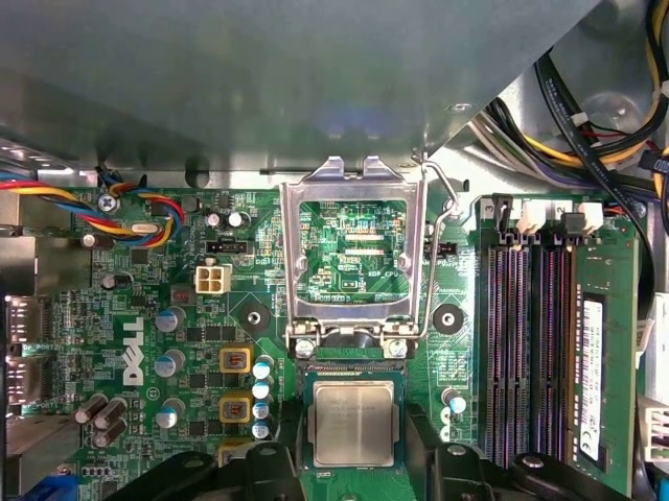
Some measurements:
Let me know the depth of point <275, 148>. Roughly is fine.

Roughly 131 millimetres.

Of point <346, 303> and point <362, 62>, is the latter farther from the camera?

No.

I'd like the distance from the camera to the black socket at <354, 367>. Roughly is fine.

Roughly 155 millimetres.

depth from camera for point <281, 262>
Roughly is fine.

Roughly 160 millimetres.

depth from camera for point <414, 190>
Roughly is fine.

Roughly 137 millimetres.

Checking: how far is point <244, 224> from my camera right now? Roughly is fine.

Roughly 154 millimetres.

